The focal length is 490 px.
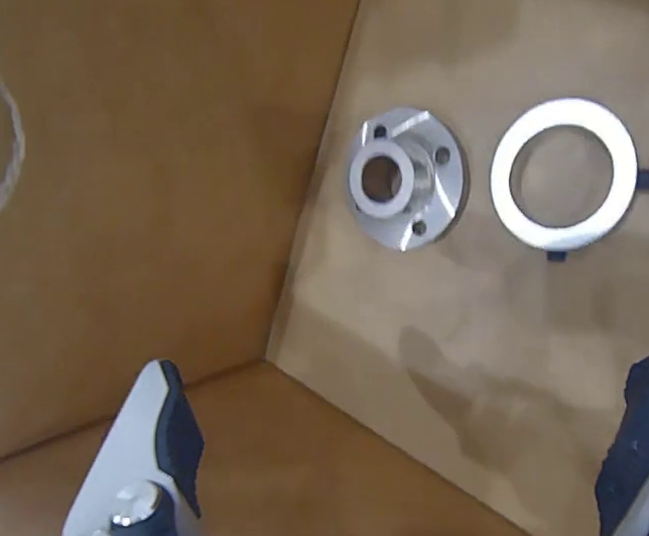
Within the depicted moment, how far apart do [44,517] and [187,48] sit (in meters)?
0.16

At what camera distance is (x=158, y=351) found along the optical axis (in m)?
0.22

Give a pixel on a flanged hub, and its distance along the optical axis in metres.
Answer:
(404, 177), 0.188 metres

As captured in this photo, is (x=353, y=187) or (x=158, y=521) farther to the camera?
(x=353, y=187)

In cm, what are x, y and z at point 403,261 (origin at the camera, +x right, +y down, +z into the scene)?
(3.4, -0.2, 21.7)

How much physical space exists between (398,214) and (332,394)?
0.339ft

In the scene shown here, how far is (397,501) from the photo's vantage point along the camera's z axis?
199 mm

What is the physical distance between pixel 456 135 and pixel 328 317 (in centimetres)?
10.8

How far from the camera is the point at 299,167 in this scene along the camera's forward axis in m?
0.24

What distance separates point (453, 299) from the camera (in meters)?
0.20

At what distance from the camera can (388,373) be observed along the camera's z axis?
9.02 inches

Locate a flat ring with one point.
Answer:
(562, 174)

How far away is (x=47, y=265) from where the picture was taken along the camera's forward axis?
0.553ft

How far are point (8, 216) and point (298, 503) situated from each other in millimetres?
137

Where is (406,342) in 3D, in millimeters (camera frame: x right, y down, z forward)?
(36, 35, 221)

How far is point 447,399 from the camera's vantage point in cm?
21.0

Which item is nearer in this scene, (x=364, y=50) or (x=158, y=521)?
(x=158, y=521)

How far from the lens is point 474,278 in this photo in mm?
197
